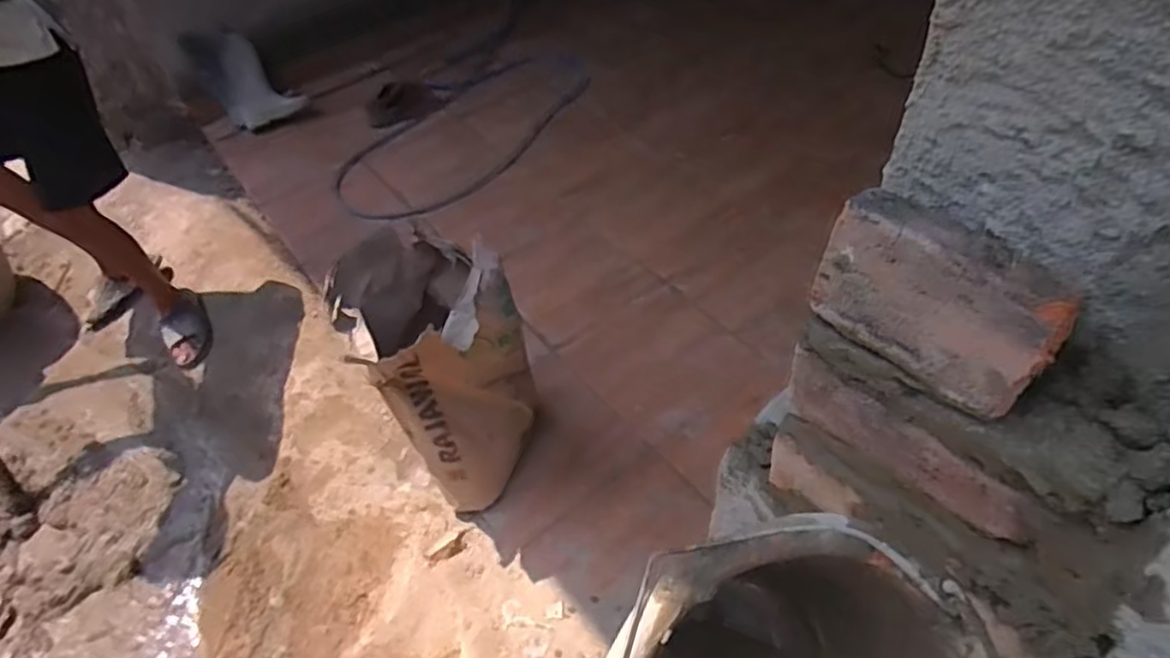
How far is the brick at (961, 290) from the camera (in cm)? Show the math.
Edge pixels: (832, 229), (1053, 362)
Actual span ≈ 16.6 cm
Span in the image = sqrt((1053 - 832)^2 + (362 - 229)^2) = 258 px
Focal length ≈ 680 px
Depth = focal length * actual span / span in the image = 680 * 16.6 / 258 = 43.8 cm
